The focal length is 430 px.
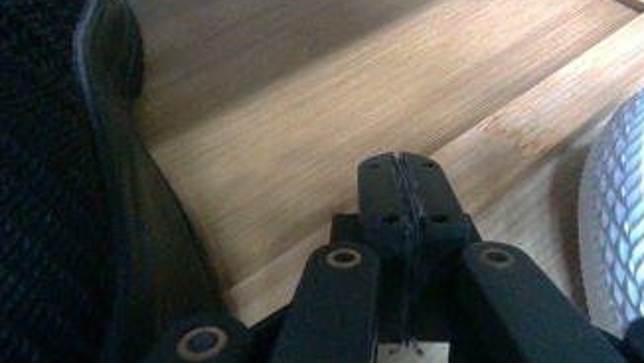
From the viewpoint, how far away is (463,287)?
6.9 cm

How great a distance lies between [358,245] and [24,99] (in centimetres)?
6.4

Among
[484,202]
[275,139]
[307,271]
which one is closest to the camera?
[307,271]

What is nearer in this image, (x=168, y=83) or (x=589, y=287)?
(x=589, y=287)

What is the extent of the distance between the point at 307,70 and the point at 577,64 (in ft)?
0.317

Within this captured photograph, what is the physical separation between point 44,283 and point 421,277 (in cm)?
5.9

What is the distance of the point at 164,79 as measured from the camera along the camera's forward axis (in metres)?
0.164

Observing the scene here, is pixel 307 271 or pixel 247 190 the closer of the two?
pixel 307 271

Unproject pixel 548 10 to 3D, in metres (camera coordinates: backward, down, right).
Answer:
(-0.164, -0.069, 0.091)

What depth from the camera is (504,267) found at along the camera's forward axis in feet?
0.217

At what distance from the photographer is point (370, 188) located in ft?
0.288

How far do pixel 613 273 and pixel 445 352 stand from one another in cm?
3.9

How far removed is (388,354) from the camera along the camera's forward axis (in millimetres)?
91

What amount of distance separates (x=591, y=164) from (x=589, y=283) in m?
0.031

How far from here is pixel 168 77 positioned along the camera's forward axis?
165 millimetres

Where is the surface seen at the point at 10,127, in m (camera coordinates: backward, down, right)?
(-0.072, -0.009, -0.050)

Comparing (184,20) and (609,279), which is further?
(184,20)

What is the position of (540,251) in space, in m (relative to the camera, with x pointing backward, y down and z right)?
(-0.111, 0.019, 0.059)

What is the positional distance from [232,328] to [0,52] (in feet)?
0.214

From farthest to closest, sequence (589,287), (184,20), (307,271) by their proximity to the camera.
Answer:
(184,20)
(589,287)
(307,271)

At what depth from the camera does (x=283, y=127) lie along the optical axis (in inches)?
5.71

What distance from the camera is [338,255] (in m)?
0.073

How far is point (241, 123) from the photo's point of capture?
0.148 meters
